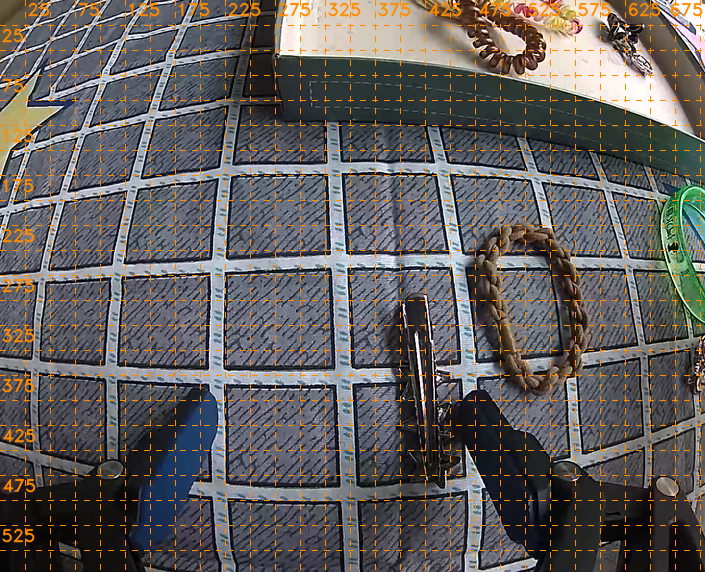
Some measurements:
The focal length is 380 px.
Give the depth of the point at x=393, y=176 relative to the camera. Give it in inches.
5.7 inches

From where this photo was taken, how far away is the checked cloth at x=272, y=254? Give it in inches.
5.2 inches

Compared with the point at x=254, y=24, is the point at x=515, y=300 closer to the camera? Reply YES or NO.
YES

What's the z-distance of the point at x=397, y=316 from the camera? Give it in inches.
5.1 inches

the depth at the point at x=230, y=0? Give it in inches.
7.0 inches

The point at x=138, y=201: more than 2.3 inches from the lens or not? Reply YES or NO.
YES

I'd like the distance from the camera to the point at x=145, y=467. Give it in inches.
2.6 inches

